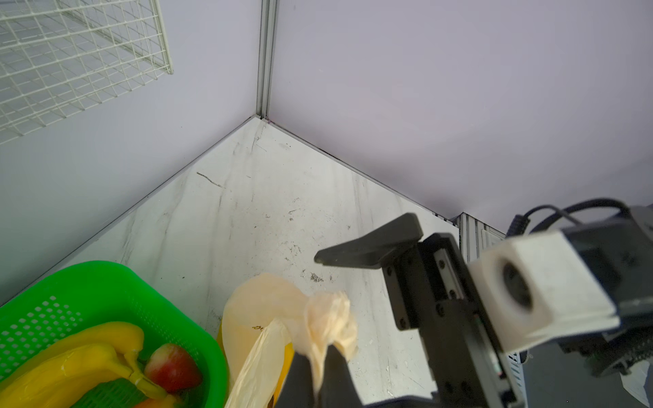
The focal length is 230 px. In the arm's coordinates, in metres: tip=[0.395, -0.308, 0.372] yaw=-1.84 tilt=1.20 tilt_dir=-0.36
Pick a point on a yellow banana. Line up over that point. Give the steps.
Yellow banana: at (89, 360)
Where the gripper would land: (266, 396)
Offset right in the image ≈ -0.210 m
Offset up in the image ≈ 0.026 m
Image right, in the arm's axes = (cos(yaw), sin(yaw)) = (cos(-1.84), sin(-1.84)) = (-0.266, -0.964)
Image up, in the arm's axes = (-sin(yaw), cos(yaw)) = (0.964, -0.266)
Move = offset right * image right + offset up * image up = -0.210 * (-0.266, -0.964) + 0.026 * (0.964, -0.266) = (0.081, 0.196) m
Target = tip + move = (0.395, -0.308) + (0.081, 0.196) = (0.476, -0.112) m
Length of the move = sqrt(0.081^2 + 0.196^2) = 0.212 m
Lined up to begin with (within 0.02 m)? 0.212 >= 0.02, so no
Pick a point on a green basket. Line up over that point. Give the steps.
Green basket: at (96, 292)
Where the gripper would land: (266, 396)
Offset right in the image ≈ -0.251 m
Offset up in the image ≈ 0.101 m
Image right, in the arm's axes = (cos(yaw), sin(yaw)) = (cos(-1.84), sin(-1.84)) = (-0.266, -0.964)
Image up, in the arm's axes = (-sin(yaw), cos(yaw)) = (0.964, -0.266)
Move = offset right * image right + offset up * image up = -0.251 * (-0.266, -0.964) + 0.101 * (0.964, -0.266) = (0.164, 0.215) m
Target = tip + move = (0.395, -0.308) + (0.164, 0.215) = (0.559, -0.093) m
Length of the move = sqrt(0.164^2 + 0.215^2) = 0.270 m
Lined up to begin with (within 0.02 m)? 0.270 >= 0.02, so no
